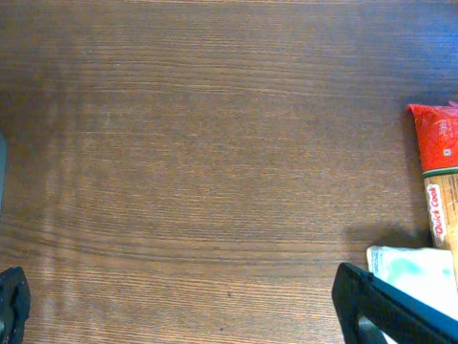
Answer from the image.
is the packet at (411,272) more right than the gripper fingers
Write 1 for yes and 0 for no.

1

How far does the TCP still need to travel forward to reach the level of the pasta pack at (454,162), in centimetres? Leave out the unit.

16.3

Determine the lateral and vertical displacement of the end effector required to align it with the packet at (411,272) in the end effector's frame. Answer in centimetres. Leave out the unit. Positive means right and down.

17.7, 10.2

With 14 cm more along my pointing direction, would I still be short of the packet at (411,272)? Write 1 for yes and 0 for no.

0

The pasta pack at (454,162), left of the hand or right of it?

right

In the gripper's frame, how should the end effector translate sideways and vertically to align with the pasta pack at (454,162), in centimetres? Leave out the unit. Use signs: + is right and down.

22.6, 3.3

